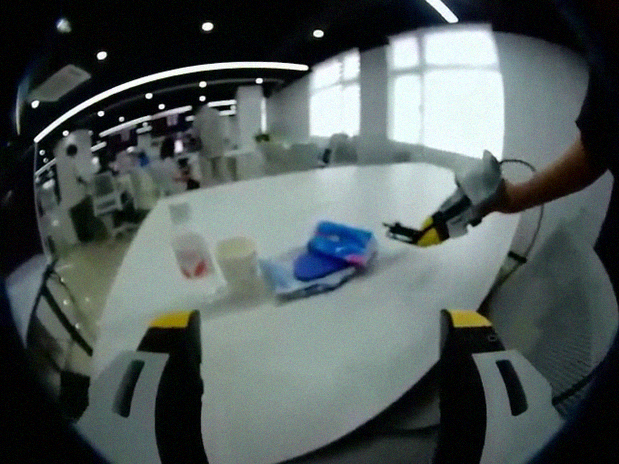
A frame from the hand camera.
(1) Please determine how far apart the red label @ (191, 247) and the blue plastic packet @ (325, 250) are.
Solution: 0.251 m
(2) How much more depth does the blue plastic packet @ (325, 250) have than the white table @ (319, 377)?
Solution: 0.209 m
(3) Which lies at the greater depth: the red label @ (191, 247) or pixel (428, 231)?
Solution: pixel (428, 231)
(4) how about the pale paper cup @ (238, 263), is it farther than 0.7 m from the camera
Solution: no
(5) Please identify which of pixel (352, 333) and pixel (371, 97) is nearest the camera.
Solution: pixel (352, 333)
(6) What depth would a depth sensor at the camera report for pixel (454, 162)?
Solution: 2.061 m
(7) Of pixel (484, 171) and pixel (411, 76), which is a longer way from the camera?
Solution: pixel (411, 76)
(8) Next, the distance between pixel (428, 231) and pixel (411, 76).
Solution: 3.030 m
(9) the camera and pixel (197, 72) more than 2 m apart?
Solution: yes
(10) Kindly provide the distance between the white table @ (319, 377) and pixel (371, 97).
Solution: 3.499 m
